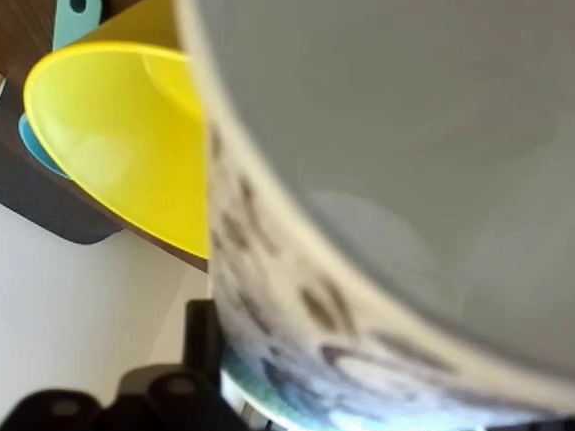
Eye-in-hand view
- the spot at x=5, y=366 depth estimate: 166.8cm
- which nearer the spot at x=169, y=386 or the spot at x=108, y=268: the spot at x=169, y=386
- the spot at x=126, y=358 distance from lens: 186.1cm
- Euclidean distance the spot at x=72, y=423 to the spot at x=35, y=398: 0.9cm
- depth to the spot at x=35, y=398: 11.1cm
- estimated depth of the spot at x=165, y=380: 12.1cm
